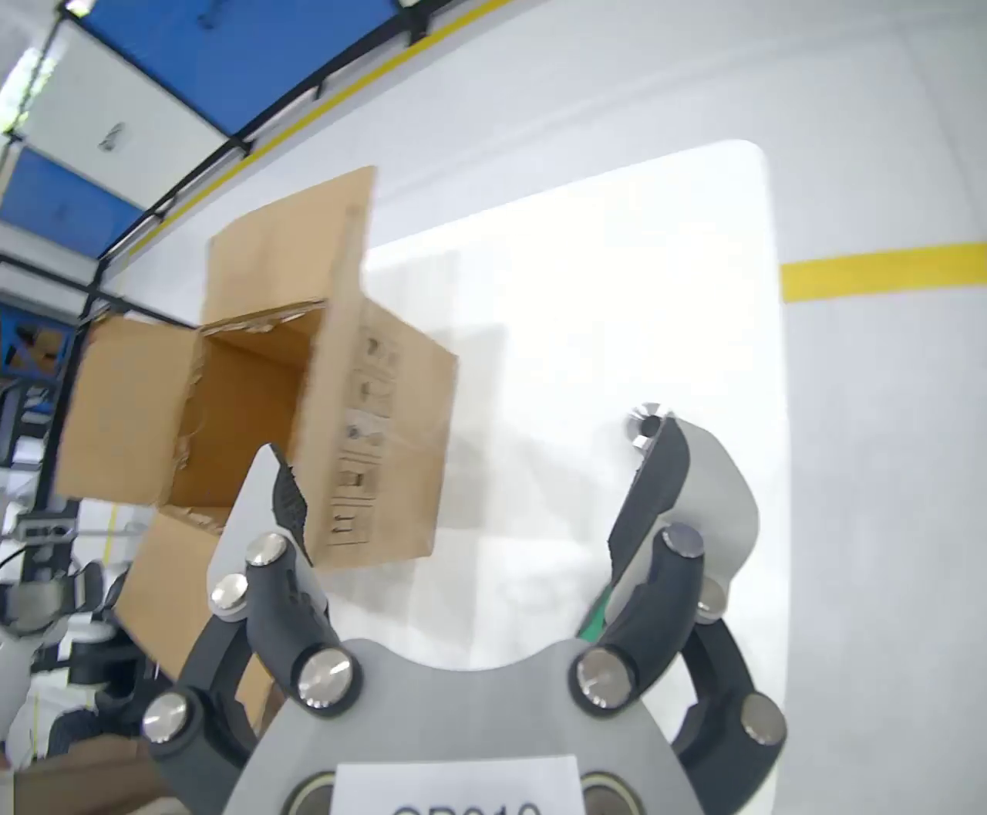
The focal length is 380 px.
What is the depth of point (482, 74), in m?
1.508
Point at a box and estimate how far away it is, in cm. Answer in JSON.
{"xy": [293, 360], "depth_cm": 56.8}
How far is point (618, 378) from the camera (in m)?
0.357
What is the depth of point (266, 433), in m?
0.570
